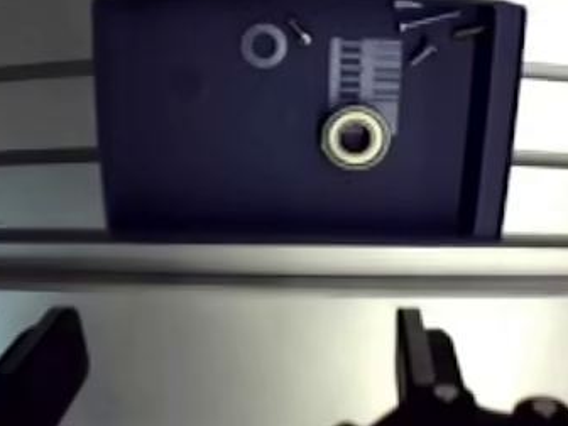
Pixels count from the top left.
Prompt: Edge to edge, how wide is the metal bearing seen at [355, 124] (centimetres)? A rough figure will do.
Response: 3 cm

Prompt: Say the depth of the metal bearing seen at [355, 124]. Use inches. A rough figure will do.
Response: 13 in

